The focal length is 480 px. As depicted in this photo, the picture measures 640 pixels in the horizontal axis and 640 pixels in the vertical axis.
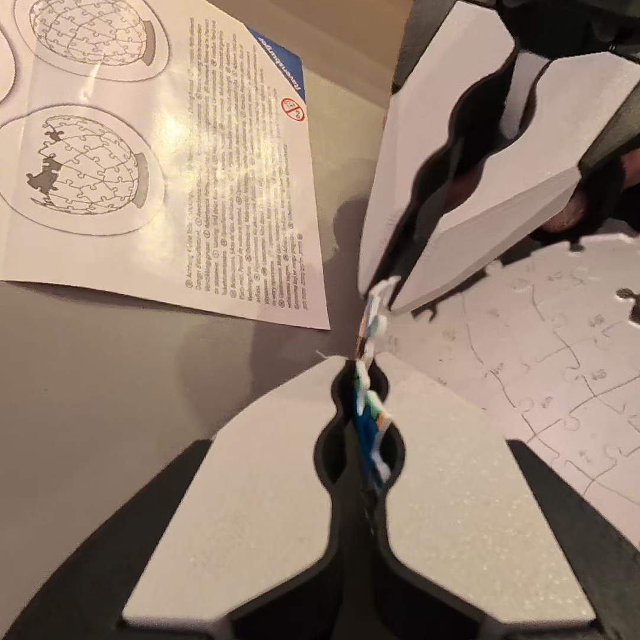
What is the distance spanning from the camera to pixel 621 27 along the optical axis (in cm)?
15.5

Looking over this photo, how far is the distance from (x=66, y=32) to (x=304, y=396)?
17.3 cm

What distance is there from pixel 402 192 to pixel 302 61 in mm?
150

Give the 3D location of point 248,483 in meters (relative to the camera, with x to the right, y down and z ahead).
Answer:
(-0.012, 0.030, 0.082)

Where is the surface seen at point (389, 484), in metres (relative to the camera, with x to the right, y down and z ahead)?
(0.014, 0.032, 0.086)

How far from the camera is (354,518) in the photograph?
0.512 feet

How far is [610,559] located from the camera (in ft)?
0.20

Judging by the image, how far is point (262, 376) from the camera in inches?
6.63

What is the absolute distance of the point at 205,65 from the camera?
0.23 m

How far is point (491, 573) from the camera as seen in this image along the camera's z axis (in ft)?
0.20

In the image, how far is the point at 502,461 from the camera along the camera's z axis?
8.3 centimetres

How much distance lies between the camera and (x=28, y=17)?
197 mm

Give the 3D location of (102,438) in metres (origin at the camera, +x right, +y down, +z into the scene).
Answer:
(-0.061, 0.036, 0.137)

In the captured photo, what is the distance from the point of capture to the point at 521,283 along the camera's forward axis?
16.2cm
